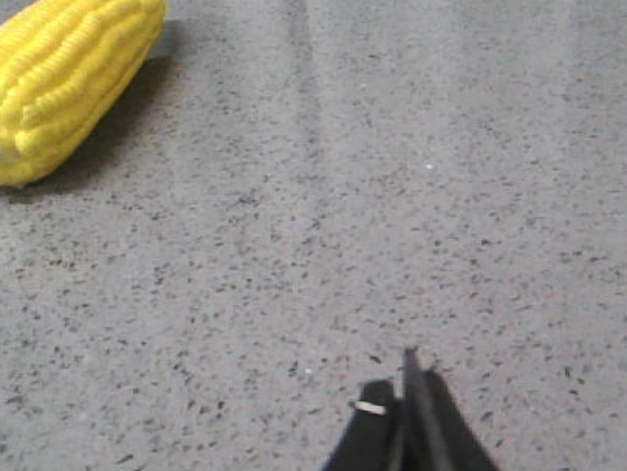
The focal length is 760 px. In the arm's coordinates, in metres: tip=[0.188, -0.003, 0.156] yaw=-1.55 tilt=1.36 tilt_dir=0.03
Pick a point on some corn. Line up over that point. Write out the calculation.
Corn: pixel (14, 104)
Going straight down, the gripper lands: below the image
Error right in the image ≈ -0.131 m
Error up in the image ≈ 0.160 m
Image right, in the arm's axes = (cos(yaw), sin(yaw)) = (cos(-1.55), sin(-1.55)) = (0.021, -1.000)
Image up, in the arm's axes = (-sin(yaw), cos(yaw)) = (1.000, 0.021)
Move = error right * image right + error up * image up = -0.131 * (0.021, -1.000) + 0.160 * (1.000, 0.021) = (0.157, 0.134) m
New position = tip + move = (0.188, -0.003) + (0.157, 0.134) = (0.345, 0.131) m
Length of the move = sqrt(0.157^2 + 0.134^2) = 0.206 m
Lined up before moving (within 0.02 m)? 0.206 >= 0.02, so no
